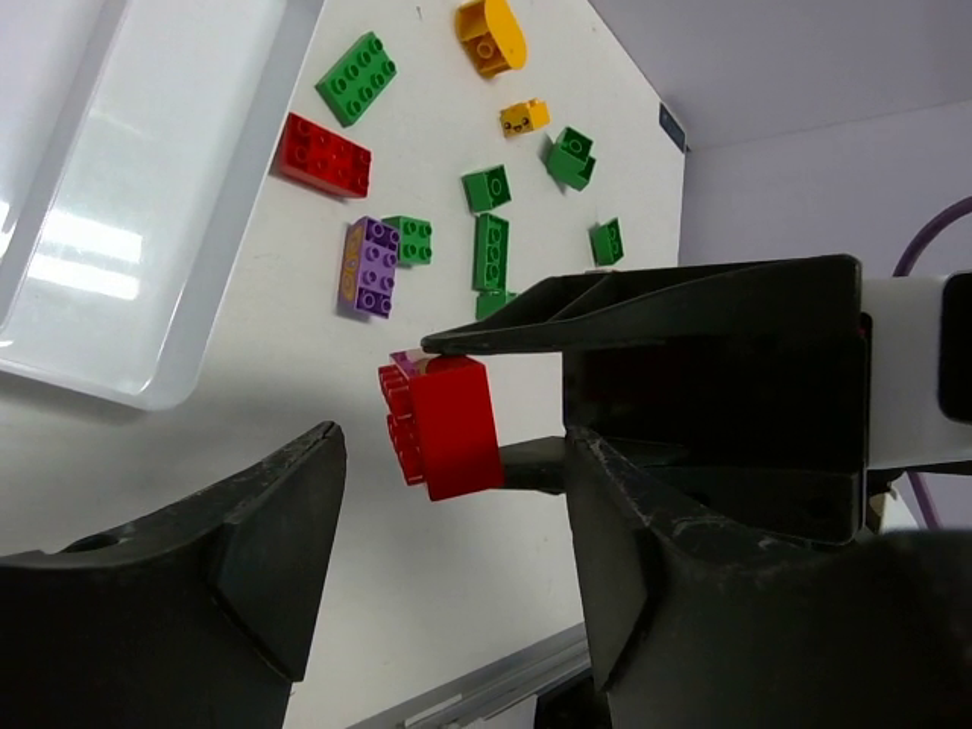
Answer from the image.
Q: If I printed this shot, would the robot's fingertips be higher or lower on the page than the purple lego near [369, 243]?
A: lower
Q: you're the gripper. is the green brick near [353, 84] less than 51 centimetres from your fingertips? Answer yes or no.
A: yes
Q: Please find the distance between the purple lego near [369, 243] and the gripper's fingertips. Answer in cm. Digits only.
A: 27.3
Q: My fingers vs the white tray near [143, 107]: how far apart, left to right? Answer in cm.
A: left: 16.2
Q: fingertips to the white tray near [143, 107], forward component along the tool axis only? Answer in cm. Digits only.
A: 20.6
